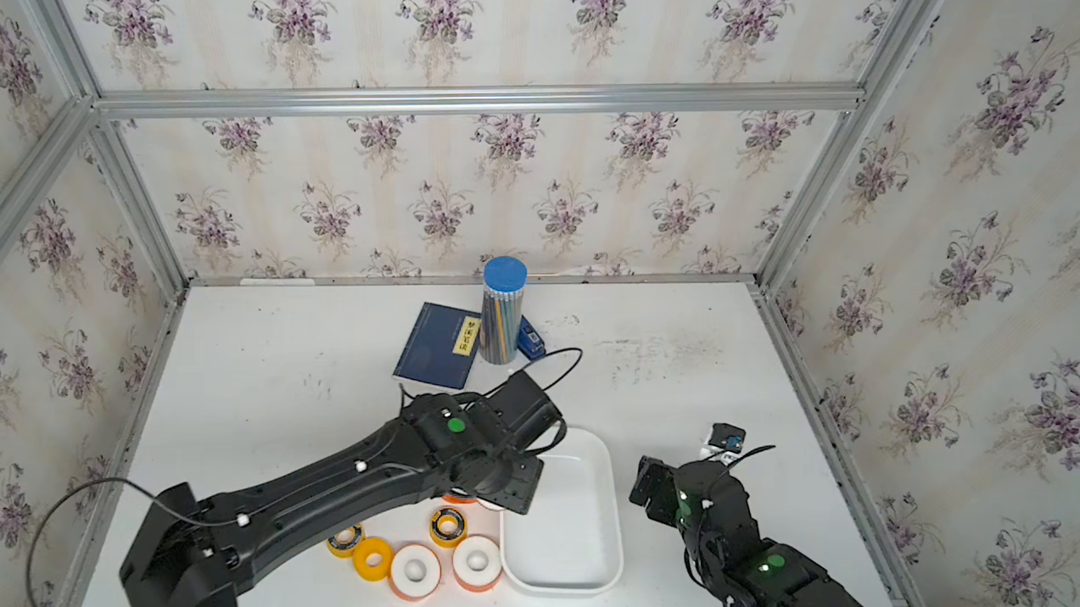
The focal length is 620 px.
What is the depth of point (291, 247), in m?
1.211
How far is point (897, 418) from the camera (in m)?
0.954
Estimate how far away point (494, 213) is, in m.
1.164
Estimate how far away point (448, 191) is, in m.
1.130
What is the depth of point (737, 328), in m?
1.182
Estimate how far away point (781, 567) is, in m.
0.606
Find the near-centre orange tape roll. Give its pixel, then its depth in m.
(415, 570), 0.864 m
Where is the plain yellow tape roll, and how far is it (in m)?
(372, 558), 0.878 m
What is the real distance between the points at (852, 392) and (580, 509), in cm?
53.2
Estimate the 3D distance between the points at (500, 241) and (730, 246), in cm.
46.0
